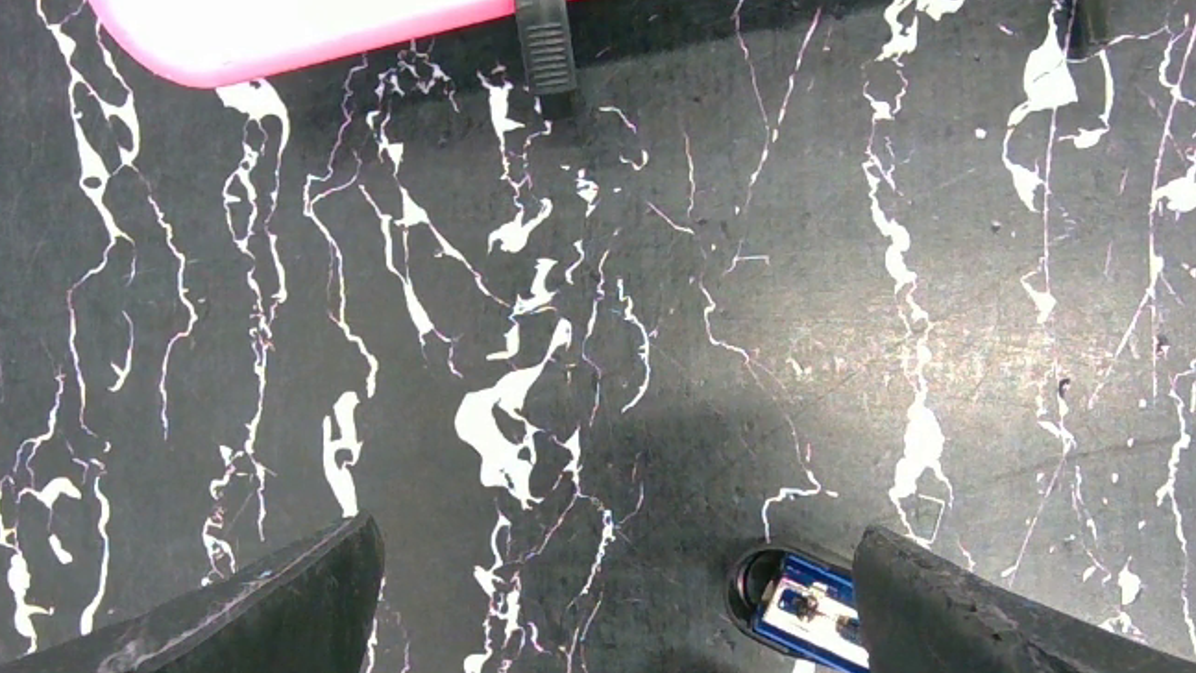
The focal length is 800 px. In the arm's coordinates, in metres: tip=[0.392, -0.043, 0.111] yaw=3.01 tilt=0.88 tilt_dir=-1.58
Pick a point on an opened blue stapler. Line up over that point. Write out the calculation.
Opened blue stapler: at (788, 611)
Going straight down, the gripper lands at: (661, 500)
Gap right in the image ~ 0.036 m
Gap up in the image ~ -0.027 m
Image right, in the arm's axes = (cos(yaw), sin(yaw)) = (cos(3.01), sin(3.01)) = (-0.991, 0.131)
Image up, in the arm's axes = (-sin(yaw), cos(yaw)) = (-0.131, -0.991)
Move = gap right * image right + gap up * image up = 0.036 * (-0.991, 0.131) + (-0.027) * (-0.131, -0.991) = (-0.032, 0.031) m
Target = tip + move = (0.392, -0.043) + (-0.032, 0.031) = (0.360, -0.012) m
Distance to move = sqrt((-0.032)**2 + 0.031**2) = 0.045 m
Lined up already (within 0.02 m)? 0.045 >= 0.02, so no
